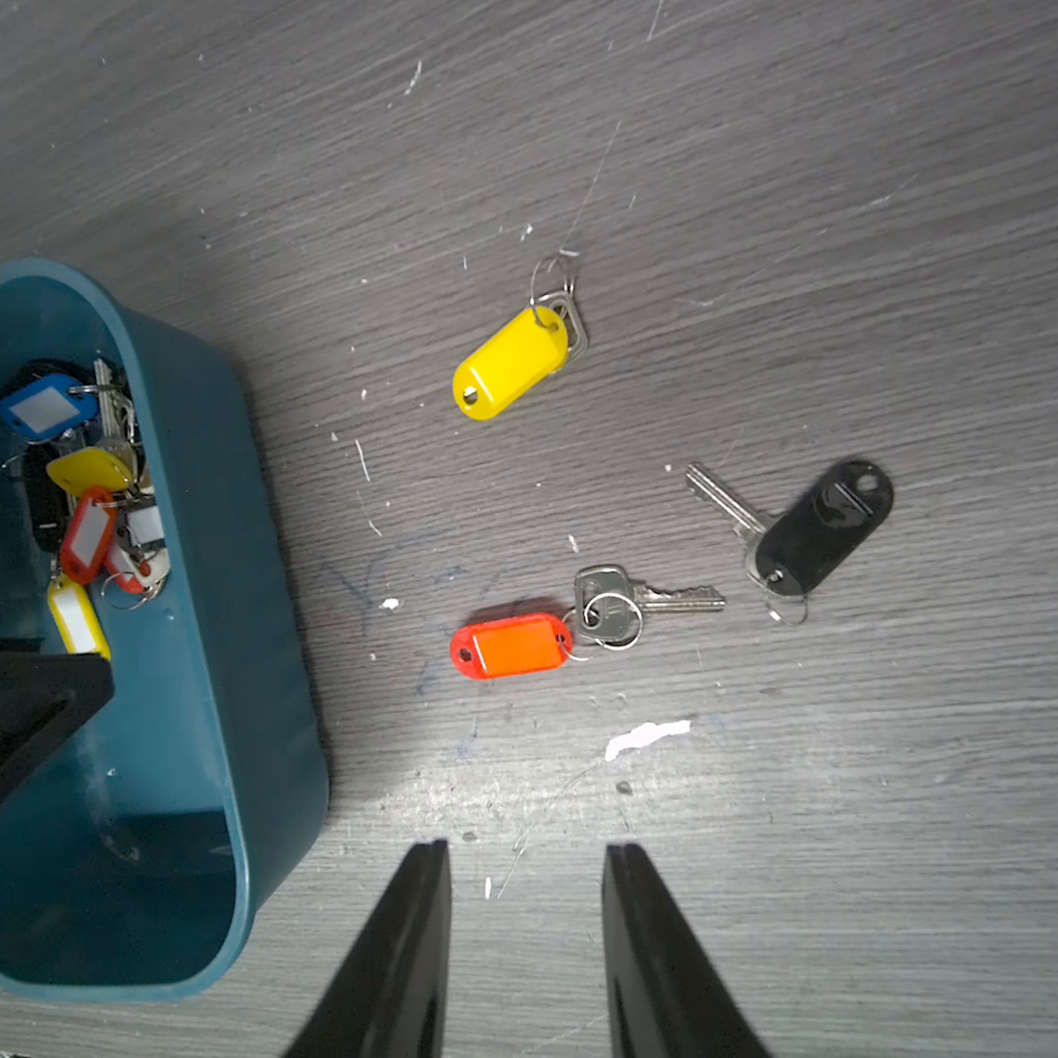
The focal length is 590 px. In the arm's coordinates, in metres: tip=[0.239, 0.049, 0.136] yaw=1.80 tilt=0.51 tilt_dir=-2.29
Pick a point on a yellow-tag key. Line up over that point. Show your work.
Yellow-tag key: pixel (511, 363)
Spot straight below the gripper: (659, 660)
Gap right in the image: about -0.053 m
Gap up in the image: about 0.101 m
Image right, in the arm's axes = (cos(yaw), sin(yaw)) = (cos(1.80), sin(1.80)) = (-0.227, 0.974)
Image up, in the arm's axes = (-sin(yaw), cos(yaw)) = (-0.974, -0.227)
Move = gap right * image right + gap up * image up = -0.053 * (-0.227, 0.974) + 0.101 * (-0.974, -0.227) = (-0.086, -0.075) m
New position = tip + move = (0.239, 0.049) + (-0.086, -0.075) = (0.153, -0.026) m
Distance to move = sqrt((-0.086)^2 + (-0.075)^2) = 0.114 m
Lined up to begin with (within 0.02 m)? 0.114 >= 0.02, so no
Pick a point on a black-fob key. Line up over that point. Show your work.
Black-fob key: pixel (819, 536)
Spot straight below the gripper: (659, 660)
Gap right in the image: about 0.052 m
Gap up in the image: about 0.044 m
Image right, in the arm's axes = (cos(yaw), sin(yaw)) = (cos(1.80), sin(1.80)) = (-0.227, 0.974)
Image up, in the arm's axes = (-sin(yaw), cos(yaw)) = (-0.974, -0.227)
Move = gap right * image right + gap up * image up = 0.052 * (-0.227, 0.974) + 0.044 * (-0.974, -0.227) = (-0.055, 0.041) m
New position = tip + move = (0.239, 0.049) + (-0.055, 0.041) = (0.184, 0.090) m
Distance to move = sqrt((-0.055)^2 + 0.041^2) = 0.069 m
Lined up to begin with (within 0.02 m)? 0.069 >= 0.02, so no
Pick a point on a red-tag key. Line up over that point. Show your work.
Red-tag key: pixel (511, 648)
Spot straight below the gripper: (659, 660)
Gap right in the image: about -0.055 m
Gap up in the image: about 0.001 m
Image right, in the arm's axes = (cos(yaw), sin(yaw)) = (cos(1.80), sin(1.80)) = (-0.227, 0.974)
Image up, in the arm's axes = (-sin(yaw), cos(yaw)) = (-0.974, -0.227)
Move = gap right * image right + gap up * image up = -0.055 * (-0.227, 0.974) + 0.001 * (-0.974, -0.227) = (0.012, -0.054) m
New position = tip + move = (0.239, 0.049) + (0.012, -0.054) = (0.251, -0.005) m
Distance to move = sqrt(0.012^2 + (-0.054)^2) = 0.055 m
Lined up to begin with (within 0.02 m)? 0.055 >= 0.02, so no
